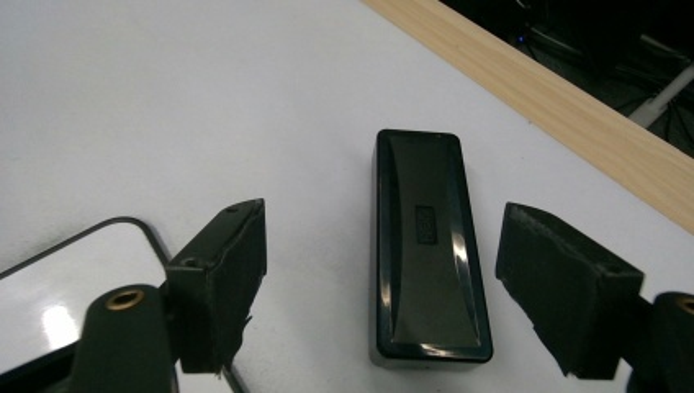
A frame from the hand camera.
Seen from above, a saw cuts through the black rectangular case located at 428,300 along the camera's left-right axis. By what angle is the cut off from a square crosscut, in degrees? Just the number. 2
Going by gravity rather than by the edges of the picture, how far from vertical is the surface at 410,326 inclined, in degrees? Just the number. 88
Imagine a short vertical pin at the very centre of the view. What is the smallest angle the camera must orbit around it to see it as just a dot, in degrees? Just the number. 32
